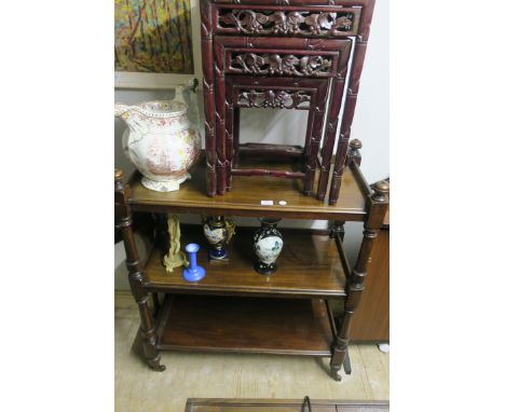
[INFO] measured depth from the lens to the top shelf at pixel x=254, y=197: 1.5m
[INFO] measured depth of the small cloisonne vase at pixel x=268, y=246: 1.7m
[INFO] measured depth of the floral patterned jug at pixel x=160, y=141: 1.5m
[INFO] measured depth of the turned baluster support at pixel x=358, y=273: 1.6m
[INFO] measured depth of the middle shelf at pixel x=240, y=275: 1.7m
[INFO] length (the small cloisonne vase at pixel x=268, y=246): 0.2m
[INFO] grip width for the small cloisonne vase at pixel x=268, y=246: 0.1m
